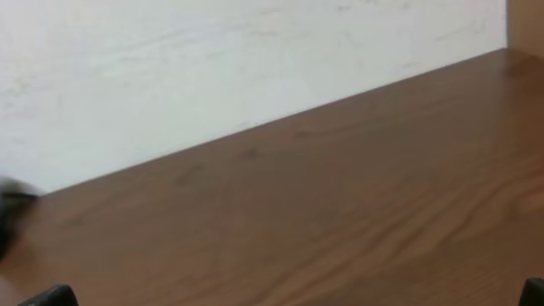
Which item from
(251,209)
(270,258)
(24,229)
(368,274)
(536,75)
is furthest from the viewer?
(536,75)

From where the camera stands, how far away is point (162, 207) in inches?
19.44

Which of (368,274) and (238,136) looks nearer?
(368,274)

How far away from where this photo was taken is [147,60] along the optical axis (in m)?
0.565

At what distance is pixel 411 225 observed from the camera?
0.371 metres

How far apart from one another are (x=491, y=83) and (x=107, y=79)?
51.3 cm

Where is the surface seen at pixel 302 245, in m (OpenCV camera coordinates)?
(0.028, 0.082, 0.381)

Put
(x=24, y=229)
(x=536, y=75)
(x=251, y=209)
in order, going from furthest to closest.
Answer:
(x=536, y=75), (x=24, y=229), (x=251, y=209)

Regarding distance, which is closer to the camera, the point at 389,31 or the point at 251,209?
the point at 251,209

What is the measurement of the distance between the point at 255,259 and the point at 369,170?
0.164 metres

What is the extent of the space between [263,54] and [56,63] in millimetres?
259

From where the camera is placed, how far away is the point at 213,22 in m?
0.567

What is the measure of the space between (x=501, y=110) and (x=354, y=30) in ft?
0.747

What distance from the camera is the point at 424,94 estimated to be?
0.606 metres

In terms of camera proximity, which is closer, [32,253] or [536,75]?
[32,253]

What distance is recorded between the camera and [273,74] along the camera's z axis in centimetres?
61.4

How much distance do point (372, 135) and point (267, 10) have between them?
216mm

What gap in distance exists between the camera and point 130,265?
1.357ft

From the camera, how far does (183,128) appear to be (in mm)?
611

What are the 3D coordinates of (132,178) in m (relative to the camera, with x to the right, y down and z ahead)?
(-0.182, 0.034, 0.579)

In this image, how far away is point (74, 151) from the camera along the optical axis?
58.6 centimetres

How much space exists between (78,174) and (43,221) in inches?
3.44

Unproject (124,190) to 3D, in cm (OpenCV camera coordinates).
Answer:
(-18.4, 4.7, 55.2)
